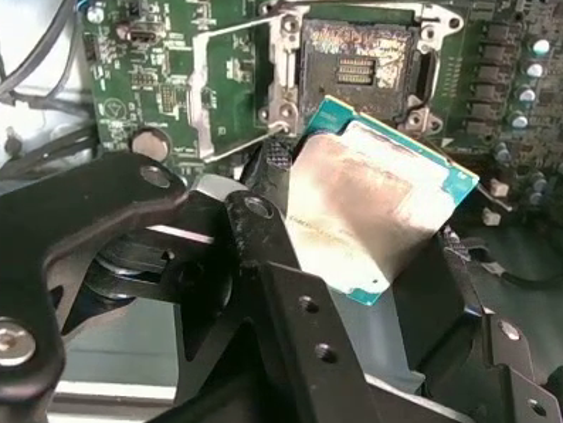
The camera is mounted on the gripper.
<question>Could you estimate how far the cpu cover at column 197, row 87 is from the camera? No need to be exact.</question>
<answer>It's roughly 308 mm from the lens.</answer>
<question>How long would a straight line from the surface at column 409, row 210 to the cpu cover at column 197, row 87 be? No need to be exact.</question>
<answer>Straight line: 195 mm.</answer>
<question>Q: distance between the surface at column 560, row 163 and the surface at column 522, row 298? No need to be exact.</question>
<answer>The distance is about 87 mm.</answer>
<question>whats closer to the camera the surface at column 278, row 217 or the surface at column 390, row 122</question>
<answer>Looks like the surface at column 278, row 217.</answer>
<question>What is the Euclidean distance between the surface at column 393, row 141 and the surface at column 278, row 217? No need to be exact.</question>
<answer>I'd say 38 mm.</answer>
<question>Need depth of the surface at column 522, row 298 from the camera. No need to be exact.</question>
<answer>Looks like 292 mm.</answer>
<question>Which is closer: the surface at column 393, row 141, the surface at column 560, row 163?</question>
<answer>The surface at column 393, row 141.</answer>
